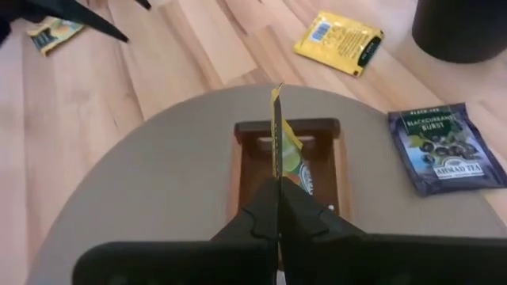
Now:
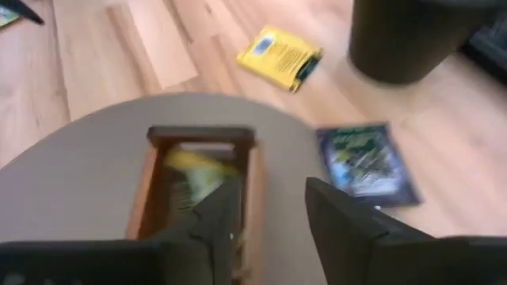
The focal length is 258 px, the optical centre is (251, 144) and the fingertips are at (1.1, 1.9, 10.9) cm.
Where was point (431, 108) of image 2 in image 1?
out of view
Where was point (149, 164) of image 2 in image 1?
[236, 159]
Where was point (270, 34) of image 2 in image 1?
[326, 19]
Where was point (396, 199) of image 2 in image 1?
[482, 182]
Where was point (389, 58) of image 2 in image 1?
[465, 36]
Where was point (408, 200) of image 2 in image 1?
[494, 182]
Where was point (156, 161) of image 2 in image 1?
[242, 156]
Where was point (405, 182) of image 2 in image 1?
[490, 164]
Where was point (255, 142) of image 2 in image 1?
[339, 132]
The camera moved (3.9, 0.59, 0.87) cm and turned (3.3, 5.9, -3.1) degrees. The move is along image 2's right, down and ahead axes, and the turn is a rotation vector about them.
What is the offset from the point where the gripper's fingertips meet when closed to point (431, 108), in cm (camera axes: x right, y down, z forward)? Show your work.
Match in image 1: out of view, so can't triangulate
Depth ~ 23.8 cm
Right of the camera ~ 16.8 cm
Down from the camera ~ -3.3 cm
From the fingertips = (right, down, depth) - fingertips = (16.8, -3.3, 23.8) - (1.1, 1.9, 10.9) = (15.7, -5.2, 12.9) cm
Is that point where the fingertips would close? no
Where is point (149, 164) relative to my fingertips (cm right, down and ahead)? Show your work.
Match in image 1: (236, 159)
Lens distortion: small
With the camera's turn undone = (236, 159) rotated by (-3.3, -5.9, 3.1) degrees = (208, 173)
Parallax in x = 208 - 149 = 59 px
Pixels from centre = 208 - 251 = -43 px
Depth = (focal length * move right - pixels from centre * move ahead) / parallax = (258 * 3.9 - (-43) * 0.87) / 59 = (1006.2 - (-37.41)) / 59 = 1043.61 / 59 = 17.7 cm
Right of the camera = (x - centre x) * depth / focal length = (149 - 251) * 17.7 / 258 = -7.0 cm
Down from the camera = (y - centre y) * depth / focal length = (164 - 144) * 17.7 / 258 = 1.4 cm
From the fingertips = (right, down, depth) - fingertips = (-7.0, 1.4, 17.7) - (1.1, 1.9, 10.9) = (-8.1, -0.5, 6.8) cm
Is that point where the fingertips would close? no
